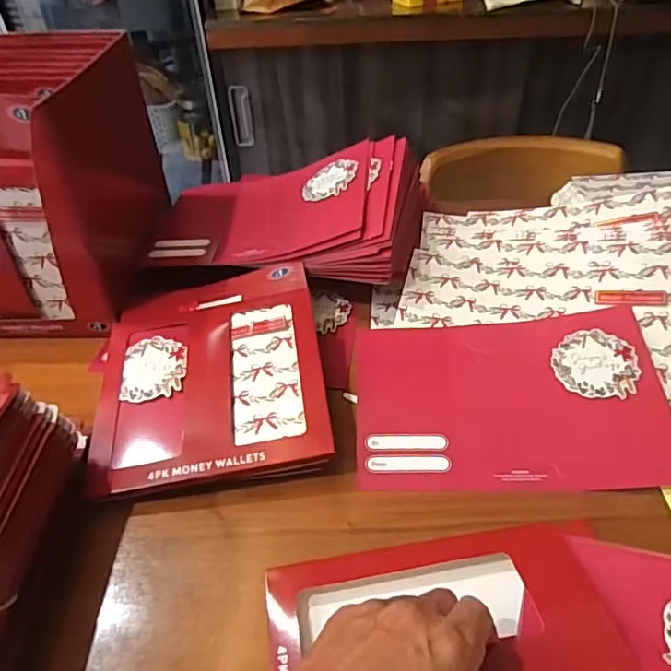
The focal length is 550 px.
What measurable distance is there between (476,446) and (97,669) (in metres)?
0.308

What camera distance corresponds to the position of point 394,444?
45.5 centimetres

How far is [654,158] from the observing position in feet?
4.248

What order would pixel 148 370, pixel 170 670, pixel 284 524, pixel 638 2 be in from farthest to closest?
pixel 638 2 → pixel 148 370 → pixel 284 524 → pixel 170 670

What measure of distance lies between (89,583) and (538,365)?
39.4cm

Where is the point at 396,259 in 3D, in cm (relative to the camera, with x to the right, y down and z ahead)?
(6.2, -7.6, 55.1)

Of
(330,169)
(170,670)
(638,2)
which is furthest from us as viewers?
(638,2)

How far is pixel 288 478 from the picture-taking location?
440 mm

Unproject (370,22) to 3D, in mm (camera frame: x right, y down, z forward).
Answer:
(72, -651, 1141)

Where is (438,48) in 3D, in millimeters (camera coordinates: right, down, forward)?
(223, -621, 1185)

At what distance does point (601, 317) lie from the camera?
50.7cm

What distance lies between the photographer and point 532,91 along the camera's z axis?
47.38 inches

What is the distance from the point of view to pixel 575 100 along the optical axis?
1.182 m

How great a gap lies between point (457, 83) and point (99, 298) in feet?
3.289

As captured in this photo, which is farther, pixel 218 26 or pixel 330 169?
pixel 218 26

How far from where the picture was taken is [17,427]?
14.38 inches

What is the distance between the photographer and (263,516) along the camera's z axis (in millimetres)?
416

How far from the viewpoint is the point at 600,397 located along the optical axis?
461 mm

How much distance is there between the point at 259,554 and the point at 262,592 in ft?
0.089

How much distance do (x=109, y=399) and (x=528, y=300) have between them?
0.399 meters

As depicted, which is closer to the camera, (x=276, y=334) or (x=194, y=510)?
(x=194, y=510)

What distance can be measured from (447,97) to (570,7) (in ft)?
0.951
